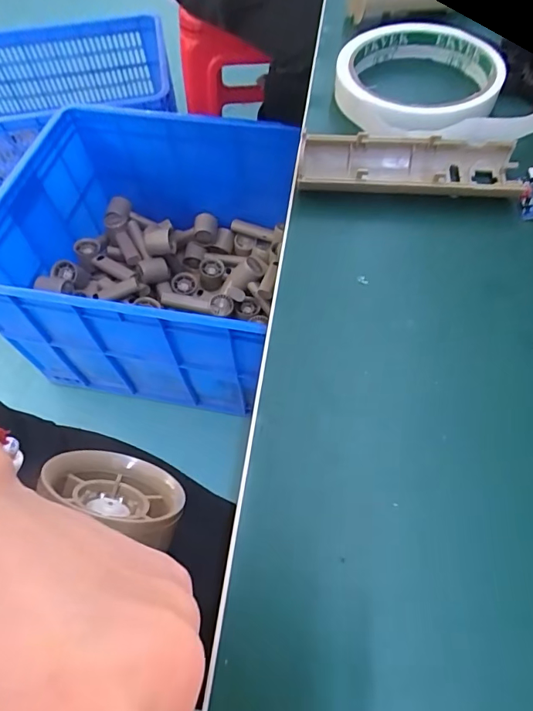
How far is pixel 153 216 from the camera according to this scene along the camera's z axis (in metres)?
1.04

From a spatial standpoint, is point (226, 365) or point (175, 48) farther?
point (175, 48)

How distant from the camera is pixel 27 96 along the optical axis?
3.814 feet

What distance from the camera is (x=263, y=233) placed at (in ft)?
3.31

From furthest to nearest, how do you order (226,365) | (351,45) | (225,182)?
(225,182)
(226,365)
(351,45)

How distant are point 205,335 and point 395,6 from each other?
463 millimetres

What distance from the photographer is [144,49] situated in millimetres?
1087

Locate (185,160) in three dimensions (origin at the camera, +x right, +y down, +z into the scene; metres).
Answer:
(-0.164, -0.397, 0.920)

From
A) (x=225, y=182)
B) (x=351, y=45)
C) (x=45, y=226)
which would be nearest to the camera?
(x=351, y=45)

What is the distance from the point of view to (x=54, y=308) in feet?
2.26

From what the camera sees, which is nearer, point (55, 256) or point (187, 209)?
point (55, 256)

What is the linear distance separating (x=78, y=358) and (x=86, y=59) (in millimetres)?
783

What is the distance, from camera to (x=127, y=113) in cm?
87.9

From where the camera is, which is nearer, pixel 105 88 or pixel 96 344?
pixel 96 344

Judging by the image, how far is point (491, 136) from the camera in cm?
22.7

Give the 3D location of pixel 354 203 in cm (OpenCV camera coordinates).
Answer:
(4.4, -7.6, 22.7)

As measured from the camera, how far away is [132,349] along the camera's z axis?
768 mm

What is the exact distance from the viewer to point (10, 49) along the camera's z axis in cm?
109.0

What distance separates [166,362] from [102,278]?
0.29m

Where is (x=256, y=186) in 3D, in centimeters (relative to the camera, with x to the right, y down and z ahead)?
(-2.2, -36.0, 96.4)

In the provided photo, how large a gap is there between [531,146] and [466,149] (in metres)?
0.04

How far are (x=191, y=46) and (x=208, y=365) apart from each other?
25.08 inches

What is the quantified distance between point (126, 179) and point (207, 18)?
0.37m
